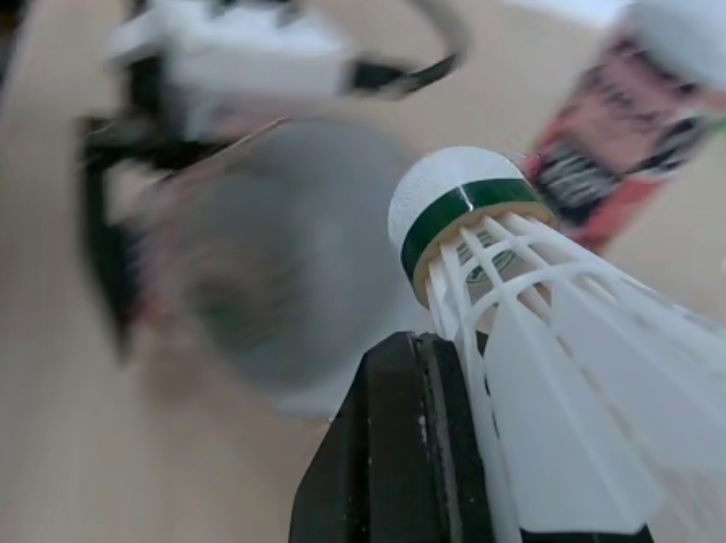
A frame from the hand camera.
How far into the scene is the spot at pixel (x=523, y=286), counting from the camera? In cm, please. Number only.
7.5
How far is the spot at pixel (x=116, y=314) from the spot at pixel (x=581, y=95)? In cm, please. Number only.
22.9
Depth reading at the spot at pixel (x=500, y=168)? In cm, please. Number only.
10.2
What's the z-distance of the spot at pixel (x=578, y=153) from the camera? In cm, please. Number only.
30.6
